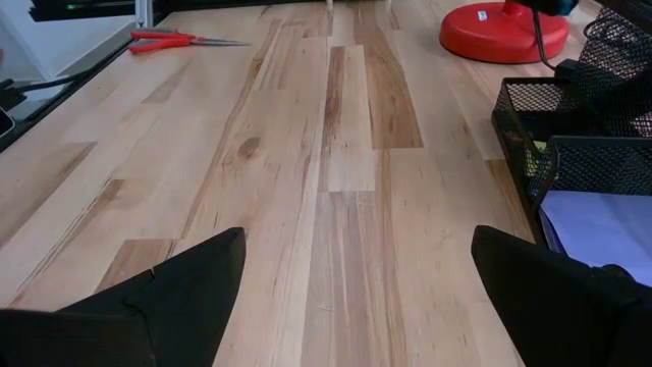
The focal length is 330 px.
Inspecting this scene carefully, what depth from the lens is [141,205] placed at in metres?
0.252

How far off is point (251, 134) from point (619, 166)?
0.276 metres

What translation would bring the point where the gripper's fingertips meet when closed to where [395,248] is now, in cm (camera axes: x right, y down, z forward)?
(2.9, 2.1, 9.9)

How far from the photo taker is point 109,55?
0.475 metres

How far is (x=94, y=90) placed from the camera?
400mm

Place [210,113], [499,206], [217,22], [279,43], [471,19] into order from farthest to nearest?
1. [217,22]
2. [279,43]
3. [471,19]
4. [210,113]
5. [499,206]

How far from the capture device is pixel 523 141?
0.238 metres

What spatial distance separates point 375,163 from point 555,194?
0.125 m

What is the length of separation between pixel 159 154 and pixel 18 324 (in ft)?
0.952

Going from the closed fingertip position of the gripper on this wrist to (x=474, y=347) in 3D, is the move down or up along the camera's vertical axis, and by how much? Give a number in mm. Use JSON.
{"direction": "down", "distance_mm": 62}

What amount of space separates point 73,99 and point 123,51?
139 mm

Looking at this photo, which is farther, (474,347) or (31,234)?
(31,234)

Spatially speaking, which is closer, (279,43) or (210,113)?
(210,113)

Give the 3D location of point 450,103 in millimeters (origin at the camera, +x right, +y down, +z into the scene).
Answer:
(117, -80, 325)

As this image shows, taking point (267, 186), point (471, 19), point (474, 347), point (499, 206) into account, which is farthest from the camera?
point (471, 19)

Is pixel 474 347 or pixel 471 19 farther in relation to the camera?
pixel 471 19

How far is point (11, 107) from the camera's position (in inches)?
13.44

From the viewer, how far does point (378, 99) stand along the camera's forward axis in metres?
0.339

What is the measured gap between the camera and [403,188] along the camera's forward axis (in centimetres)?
24.5

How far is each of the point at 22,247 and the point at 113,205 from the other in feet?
0.198

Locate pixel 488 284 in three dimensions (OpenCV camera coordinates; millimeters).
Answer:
(46, 29, 97)

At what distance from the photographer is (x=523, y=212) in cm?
22.1

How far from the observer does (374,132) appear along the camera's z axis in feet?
0.981

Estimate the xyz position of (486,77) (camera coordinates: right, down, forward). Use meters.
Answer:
(0.167, -0.116, 0.357)

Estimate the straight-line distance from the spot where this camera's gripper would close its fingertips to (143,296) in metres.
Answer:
0.066

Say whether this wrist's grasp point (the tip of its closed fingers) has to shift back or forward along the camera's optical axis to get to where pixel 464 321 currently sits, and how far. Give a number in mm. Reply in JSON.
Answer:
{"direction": "forward", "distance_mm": 63}

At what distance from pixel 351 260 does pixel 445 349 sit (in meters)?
0.070
